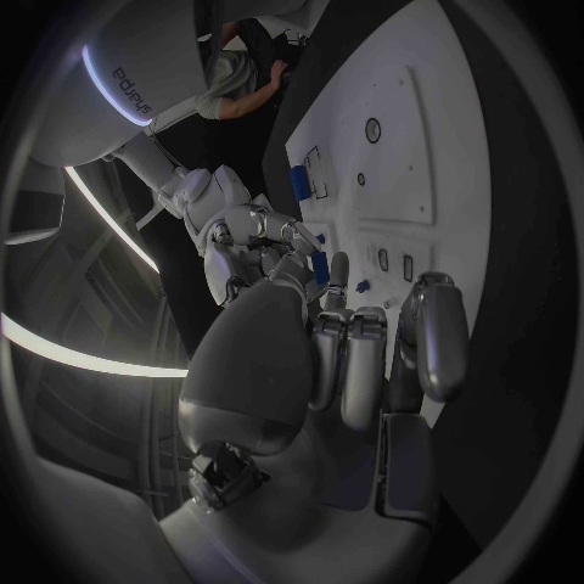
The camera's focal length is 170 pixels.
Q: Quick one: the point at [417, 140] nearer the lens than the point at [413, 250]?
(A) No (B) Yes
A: B
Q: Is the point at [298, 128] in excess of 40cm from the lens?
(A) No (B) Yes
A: A
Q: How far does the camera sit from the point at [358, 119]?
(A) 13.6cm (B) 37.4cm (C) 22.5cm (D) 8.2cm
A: A
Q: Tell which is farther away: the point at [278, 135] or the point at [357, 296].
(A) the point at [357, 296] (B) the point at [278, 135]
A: B
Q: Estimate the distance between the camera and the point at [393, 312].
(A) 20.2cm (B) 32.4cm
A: A
